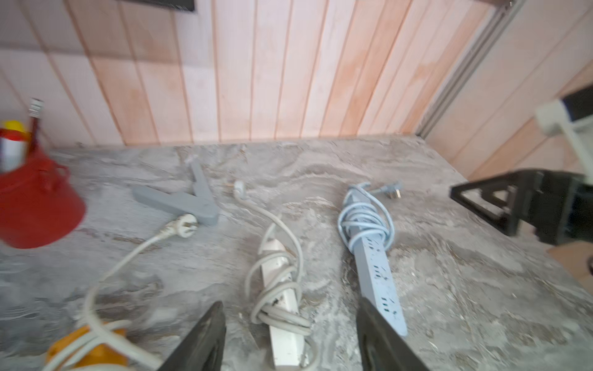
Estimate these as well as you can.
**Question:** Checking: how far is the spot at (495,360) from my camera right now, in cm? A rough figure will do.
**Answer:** 30 cm

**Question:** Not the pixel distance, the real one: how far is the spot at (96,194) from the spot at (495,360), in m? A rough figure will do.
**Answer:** 0.66 m

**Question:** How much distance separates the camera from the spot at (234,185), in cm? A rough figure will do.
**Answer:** 40 cm

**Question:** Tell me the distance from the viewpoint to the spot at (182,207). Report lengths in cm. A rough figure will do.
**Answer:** 33 cm

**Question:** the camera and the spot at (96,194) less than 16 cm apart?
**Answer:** Nope

